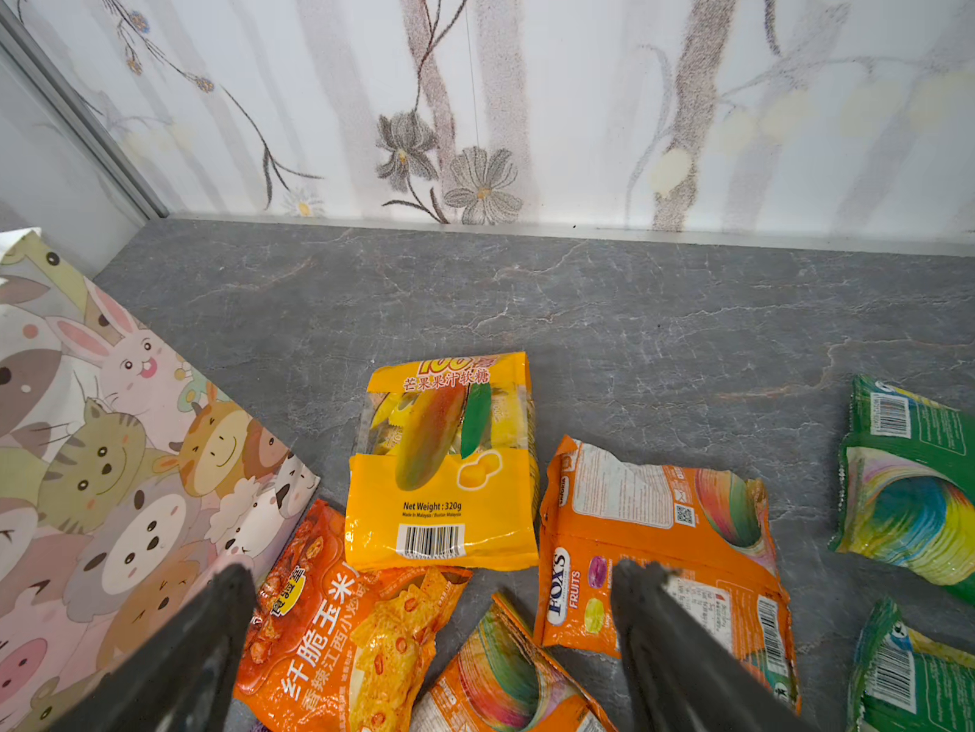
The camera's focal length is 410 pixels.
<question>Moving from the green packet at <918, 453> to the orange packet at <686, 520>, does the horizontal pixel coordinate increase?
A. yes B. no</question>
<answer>B</answer>
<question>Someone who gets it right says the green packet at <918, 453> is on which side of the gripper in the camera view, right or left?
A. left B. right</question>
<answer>B</answer>
